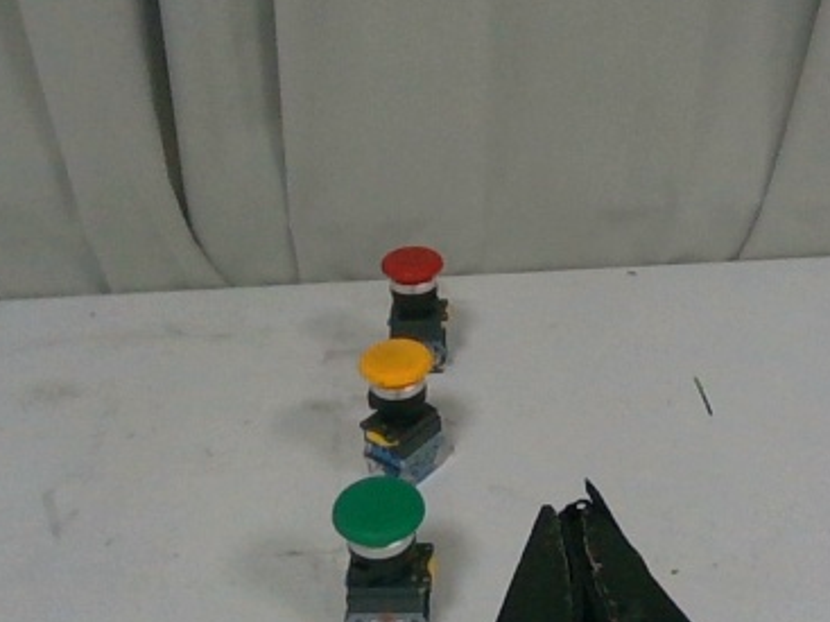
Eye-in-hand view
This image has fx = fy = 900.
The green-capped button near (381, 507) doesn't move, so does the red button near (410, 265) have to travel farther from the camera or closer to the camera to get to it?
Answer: closer
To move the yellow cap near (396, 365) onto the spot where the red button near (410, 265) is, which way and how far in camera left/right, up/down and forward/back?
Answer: right: 0.2 cm, then up: 5.6 cm, then forward: 9.1 cm
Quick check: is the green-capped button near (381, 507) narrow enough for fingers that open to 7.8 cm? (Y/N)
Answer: Y
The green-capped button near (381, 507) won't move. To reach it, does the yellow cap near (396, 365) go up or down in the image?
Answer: down
